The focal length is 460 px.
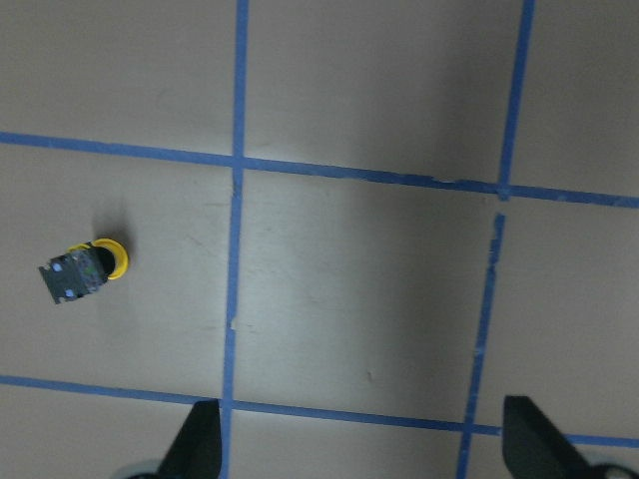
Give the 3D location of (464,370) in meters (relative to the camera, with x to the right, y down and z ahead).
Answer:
(0.138, 0.129, 0.453)

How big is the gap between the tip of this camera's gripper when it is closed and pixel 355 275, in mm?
277

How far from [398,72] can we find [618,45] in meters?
0.187

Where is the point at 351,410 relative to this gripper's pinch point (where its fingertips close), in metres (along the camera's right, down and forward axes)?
(0.016, 0.114, 0.304)

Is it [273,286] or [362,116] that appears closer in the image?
[362,116]

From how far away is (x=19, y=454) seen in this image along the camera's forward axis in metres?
0.482

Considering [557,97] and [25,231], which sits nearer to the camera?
[557,97]

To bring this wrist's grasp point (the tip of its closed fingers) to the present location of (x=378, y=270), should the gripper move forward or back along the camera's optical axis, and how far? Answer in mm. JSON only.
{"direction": "forward", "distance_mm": 274}

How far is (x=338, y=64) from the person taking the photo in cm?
39.9

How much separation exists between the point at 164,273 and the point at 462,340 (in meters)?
0.294

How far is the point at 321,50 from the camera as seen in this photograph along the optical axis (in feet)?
1.303

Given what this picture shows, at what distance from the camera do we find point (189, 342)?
453mm

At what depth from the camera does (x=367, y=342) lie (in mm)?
449

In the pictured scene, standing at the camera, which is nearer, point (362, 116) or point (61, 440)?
point (362, 116)

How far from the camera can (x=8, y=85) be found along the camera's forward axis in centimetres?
40.8

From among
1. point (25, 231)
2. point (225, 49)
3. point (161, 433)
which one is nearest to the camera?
point (225, 49)

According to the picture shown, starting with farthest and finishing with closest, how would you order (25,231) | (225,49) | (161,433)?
1. (161,433)
2. (25,231)
3. (225,49)

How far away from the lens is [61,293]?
367 mm

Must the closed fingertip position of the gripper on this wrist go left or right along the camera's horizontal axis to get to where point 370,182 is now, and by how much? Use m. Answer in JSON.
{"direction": "right", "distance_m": 0.031}

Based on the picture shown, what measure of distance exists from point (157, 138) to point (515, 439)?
378 millimetres

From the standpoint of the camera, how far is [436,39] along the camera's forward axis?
1.290ft

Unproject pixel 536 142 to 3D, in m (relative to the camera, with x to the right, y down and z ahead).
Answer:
(0.188, -0.086, 0.408)

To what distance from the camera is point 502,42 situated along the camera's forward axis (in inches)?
15.46

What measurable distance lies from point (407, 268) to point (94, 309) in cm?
30.5

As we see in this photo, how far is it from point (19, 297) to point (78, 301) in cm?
5.8

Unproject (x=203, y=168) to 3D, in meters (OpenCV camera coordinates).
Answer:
(-0.109, -0.064, 0.419)

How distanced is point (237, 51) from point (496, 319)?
13.46 inches
